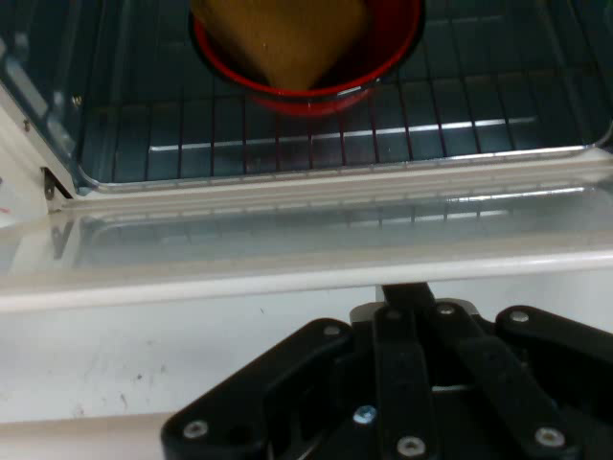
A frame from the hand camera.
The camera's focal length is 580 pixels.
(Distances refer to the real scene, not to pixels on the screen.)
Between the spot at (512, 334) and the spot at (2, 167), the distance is 322 mm.
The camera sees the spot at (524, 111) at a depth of 445 mm.
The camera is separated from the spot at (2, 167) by 352 mm.
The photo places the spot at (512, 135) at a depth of 436 mm.
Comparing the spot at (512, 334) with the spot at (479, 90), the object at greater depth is the spot at (479, 90).
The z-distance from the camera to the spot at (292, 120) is 456 mm.
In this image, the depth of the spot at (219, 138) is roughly 450 mm.
